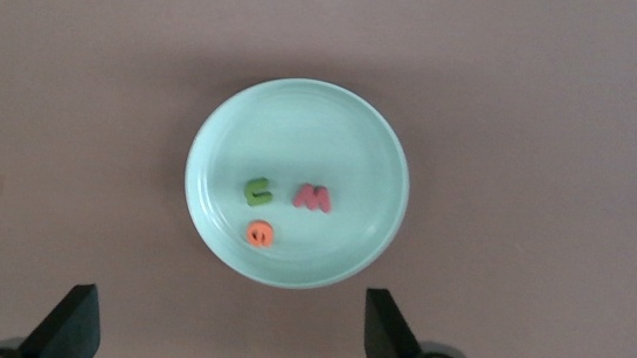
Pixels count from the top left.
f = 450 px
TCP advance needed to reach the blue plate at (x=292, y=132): 25.6 cm.
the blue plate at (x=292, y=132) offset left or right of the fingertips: Right 3.8 cm.
